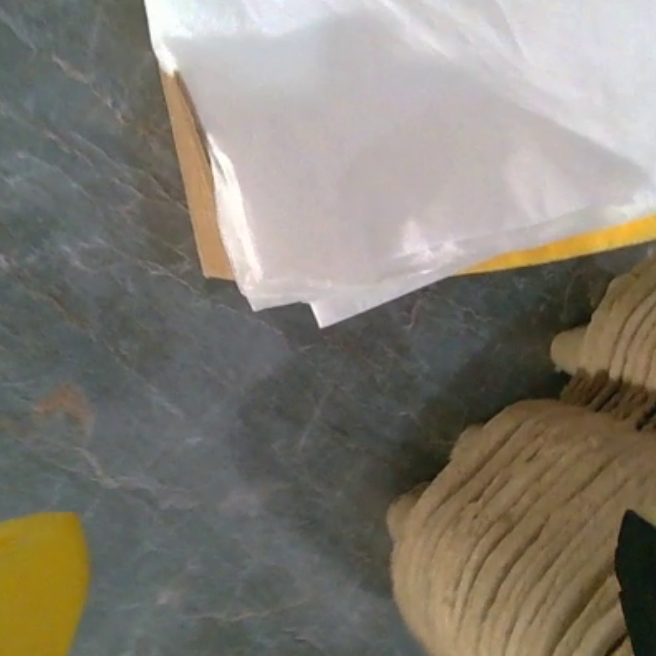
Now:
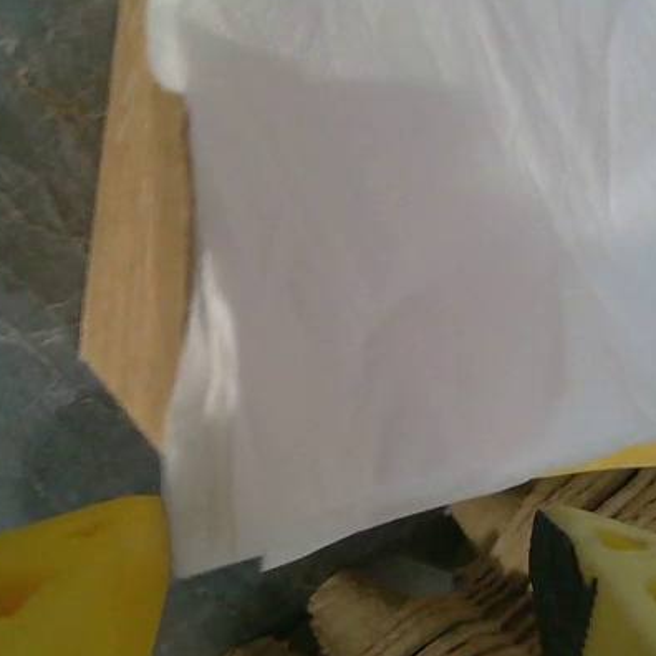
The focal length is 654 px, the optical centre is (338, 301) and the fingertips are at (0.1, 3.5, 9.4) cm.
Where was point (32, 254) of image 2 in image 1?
[156, 217]
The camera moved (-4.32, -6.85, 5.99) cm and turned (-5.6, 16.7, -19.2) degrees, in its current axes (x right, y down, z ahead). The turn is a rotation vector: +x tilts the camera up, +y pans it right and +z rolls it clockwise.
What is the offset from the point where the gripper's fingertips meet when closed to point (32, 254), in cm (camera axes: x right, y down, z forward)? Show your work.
Same point in image 1: (156, 217)
Lens distortion: small
With the camera's turn undone = (156, 217) rotated by (5.6, -16.7, 19.2) degrees = (-20, 37)
Parallax in y = 37 - 254 = -217 px
Pixels from centre = 37 - 301 = -264 px
Depth = (focal length * move down - pixels from centre * move ahead) / parallax = (654 * (-6.85) - (-264) * 5.99) / (-217) = (-4479.9 - (-1581.36)) / (-217) = -2898.54 / (-217) = 13.4 cm
Right of the camera = (x - centre x) * depth / focal length = (32 - 338) * 13.4 / 654 = -6.3 cm
Down from the camera = (y - centre y) * depth / focal length = (254 - 301) * 13.4 / 654 = -1.0 cm
Offset = (right, down, depth) - fingertips = (-6.3, -1.0, 13.4) - (0.1, 3.5, 9.4) = (-6.4, -4.5, 4.0) cm
If I closed now, would that point be between the fingertips? no
